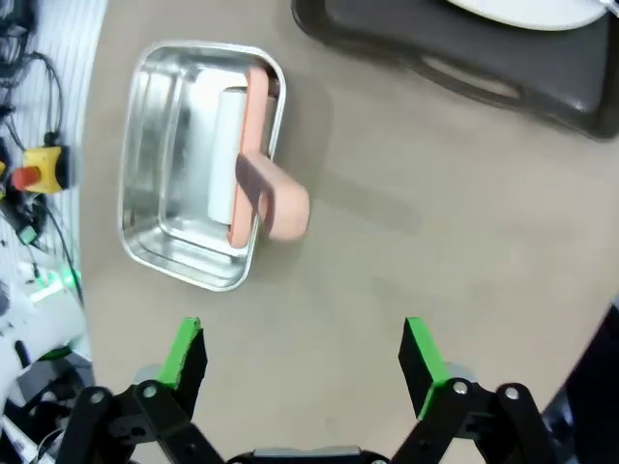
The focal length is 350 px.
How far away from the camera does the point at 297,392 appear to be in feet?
1.20

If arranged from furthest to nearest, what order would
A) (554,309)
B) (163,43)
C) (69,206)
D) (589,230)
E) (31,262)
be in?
(31,262), (69,206), (554,309), (589,230), (163,43)

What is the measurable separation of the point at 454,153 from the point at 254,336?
26.0 cm

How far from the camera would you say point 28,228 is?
0.52 m

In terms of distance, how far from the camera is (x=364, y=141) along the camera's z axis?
0.27 m

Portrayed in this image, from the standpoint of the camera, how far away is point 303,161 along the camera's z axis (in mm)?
288

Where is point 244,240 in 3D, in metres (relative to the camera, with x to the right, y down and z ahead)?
(-0.049, 0.001, 0.258)

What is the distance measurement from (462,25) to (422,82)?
0.203ft

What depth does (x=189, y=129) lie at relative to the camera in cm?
29.5

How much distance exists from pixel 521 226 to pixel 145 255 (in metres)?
0.33

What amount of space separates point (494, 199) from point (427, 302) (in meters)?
0.11

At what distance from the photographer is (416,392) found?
0.11 m

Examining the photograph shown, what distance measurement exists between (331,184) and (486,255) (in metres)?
0.15

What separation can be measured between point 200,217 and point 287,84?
145mm

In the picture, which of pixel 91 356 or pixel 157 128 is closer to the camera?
pixel 157 128

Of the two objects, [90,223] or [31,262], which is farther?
[31,262]

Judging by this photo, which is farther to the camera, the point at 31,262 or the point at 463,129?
the point at 31,262

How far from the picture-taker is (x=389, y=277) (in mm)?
303

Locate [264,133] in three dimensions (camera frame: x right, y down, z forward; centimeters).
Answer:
(-3.2, -7.3, 23.6)

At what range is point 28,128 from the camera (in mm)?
501

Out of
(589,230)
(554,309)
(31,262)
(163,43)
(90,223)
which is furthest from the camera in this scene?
(31,262)

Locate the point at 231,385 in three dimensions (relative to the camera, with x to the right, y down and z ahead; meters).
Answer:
(-0.093, 0.172, 0.383)

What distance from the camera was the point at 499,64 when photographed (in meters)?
0.23
